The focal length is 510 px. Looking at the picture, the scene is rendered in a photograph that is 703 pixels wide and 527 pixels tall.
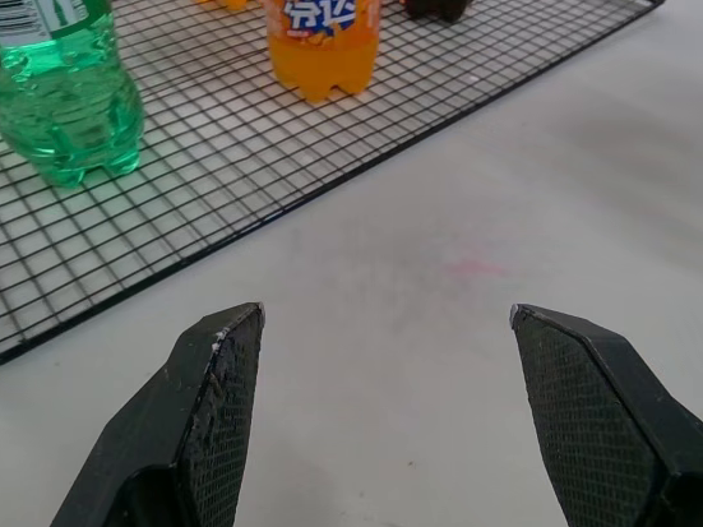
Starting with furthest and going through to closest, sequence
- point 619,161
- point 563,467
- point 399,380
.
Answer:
point 619,161
point 399,380
point 563,467

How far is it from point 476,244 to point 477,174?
0.052 meters

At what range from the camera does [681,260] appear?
23.0 centimetres

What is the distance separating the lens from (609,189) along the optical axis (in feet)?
0.856

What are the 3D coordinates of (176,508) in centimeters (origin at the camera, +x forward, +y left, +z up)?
(5.9, 2.1, -3.0)

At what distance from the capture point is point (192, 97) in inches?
11.20

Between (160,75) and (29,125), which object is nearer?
(29,125)

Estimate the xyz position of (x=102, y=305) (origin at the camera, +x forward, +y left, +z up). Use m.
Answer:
(0.190, 0.096, -0.016)

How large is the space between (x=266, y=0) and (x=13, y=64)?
0.120 meters

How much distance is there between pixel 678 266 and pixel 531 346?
6.84 inches

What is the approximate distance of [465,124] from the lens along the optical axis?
29.1 cm

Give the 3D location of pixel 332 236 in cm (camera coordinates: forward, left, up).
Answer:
(22.7, 0.9, 1.2)

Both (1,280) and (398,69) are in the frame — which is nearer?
(1,280)

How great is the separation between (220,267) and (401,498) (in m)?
0.116

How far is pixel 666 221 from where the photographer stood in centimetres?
24.7

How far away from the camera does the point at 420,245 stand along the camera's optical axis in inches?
8.93

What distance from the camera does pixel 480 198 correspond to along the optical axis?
25.1cm

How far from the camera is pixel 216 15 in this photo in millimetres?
341

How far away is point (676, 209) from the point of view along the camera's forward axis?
25.3 centimetres

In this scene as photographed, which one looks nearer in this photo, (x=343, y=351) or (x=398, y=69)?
(x=343, y=351)

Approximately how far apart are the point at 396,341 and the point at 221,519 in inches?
5.01

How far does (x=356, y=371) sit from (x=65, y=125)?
0.154 meters

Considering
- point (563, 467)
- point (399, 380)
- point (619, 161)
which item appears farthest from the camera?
point (619, 161)
